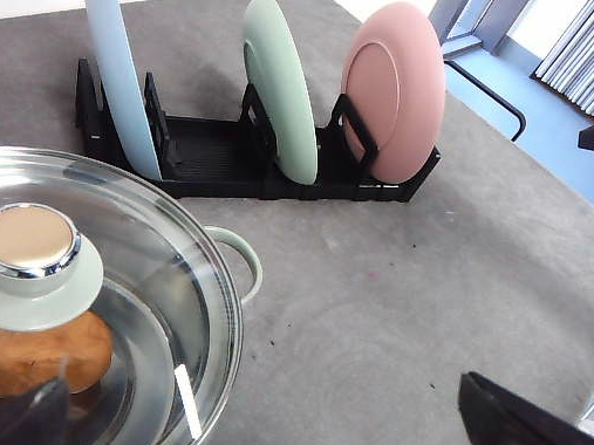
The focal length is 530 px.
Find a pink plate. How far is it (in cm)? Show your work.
Position in the image: (393, 75)
Endpoints: (372, 15), (424, 162)
Size in the image = sqrt((424 - 372)^2 + (162 - 15)^2) = 156 px
Physical size ≈ 17.2 cm
Distance from the camera = focal length * physical size / size in the image = 530 * 17.2 / 156 = 58.4 cm
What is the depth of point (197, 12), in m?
0.841
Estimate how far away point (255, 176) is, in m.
0.614
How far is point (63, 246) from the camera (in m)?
0.256
